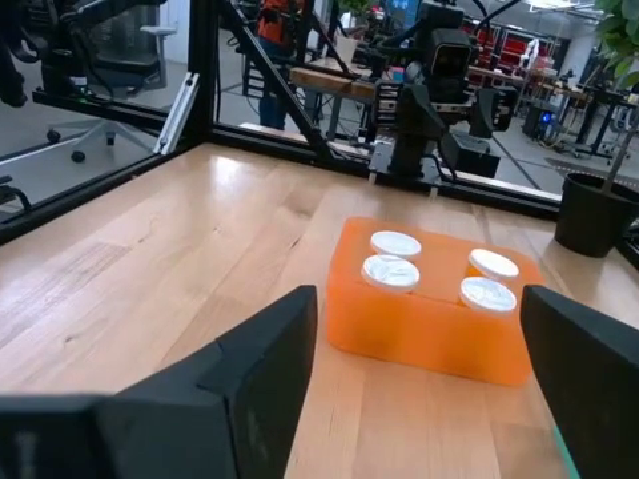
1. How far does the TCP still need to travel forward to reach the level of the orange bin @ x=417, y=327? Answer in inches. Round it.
7
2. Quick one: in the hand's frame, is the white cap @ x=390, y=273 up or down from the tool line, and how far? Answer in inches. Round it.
3 down
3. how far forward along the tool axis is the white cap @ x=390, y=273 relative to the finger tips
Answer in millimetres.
202
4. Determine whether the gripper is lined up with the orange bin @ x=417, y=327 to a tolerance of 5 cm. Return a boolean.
false
